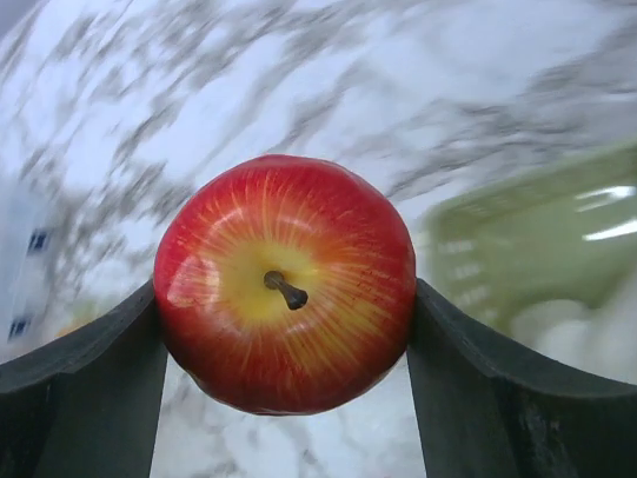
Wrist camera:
In three-dimensional space, how far apart are the red apple near (284,236) and the spot at (506,164), in centimetres? A rough figure will do.
Answer: approximately 24 centimetres
Range to the red apple near (284,236), in centimetres? A rough figure will do.
Answer: approximately 11 centimetres
Given the spot at (306,464) and the spot at (104,168), return the one farther from the camera.
Answer: the spot at (104,168)
